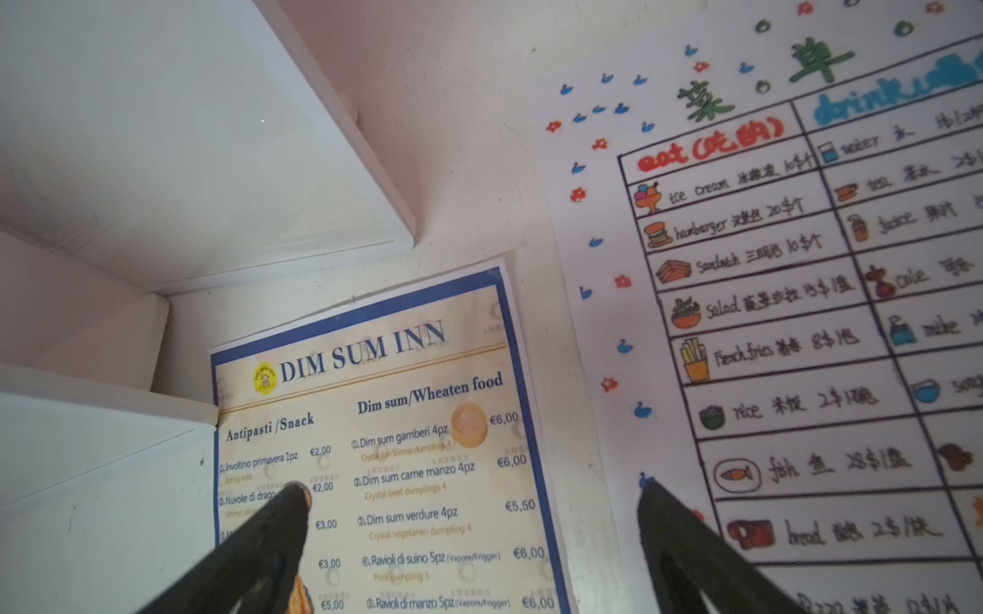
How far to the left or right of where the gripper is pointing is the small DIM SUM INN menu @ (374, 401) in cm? 6cm to the left
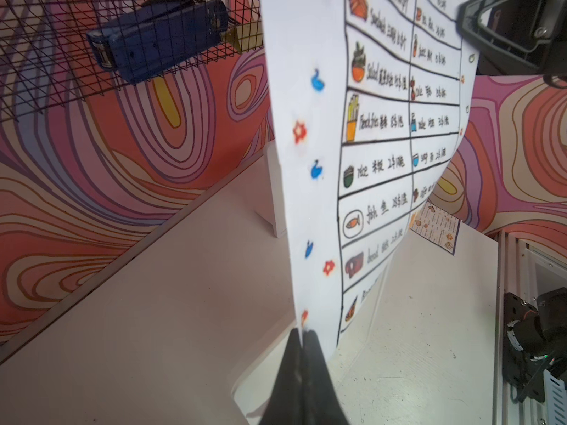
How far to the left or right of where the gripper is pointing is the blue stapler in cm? 12cm to the left
